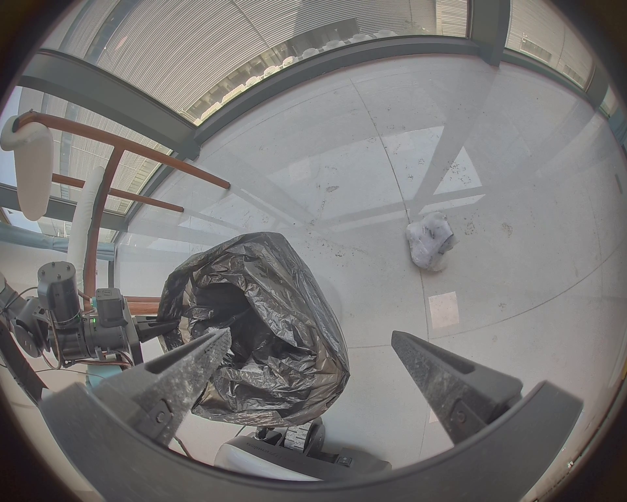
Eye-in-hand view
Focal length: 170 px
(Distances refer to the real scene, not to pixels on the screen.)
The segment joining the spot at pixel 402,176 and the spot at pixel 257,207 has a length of 42 centimeters.
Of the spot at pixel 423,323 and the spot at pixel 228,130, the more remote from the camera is the spot at pixel 228,130.
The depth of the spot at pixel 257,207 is 51 centimeters.
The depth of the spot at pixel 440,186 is 32 centimeters.
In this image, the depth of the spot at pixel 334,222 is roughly 41 centimeters.
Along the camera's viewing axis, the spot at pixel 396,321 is 34 centimeters out.
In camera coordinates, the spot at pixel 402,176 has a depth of 36 centimeters.
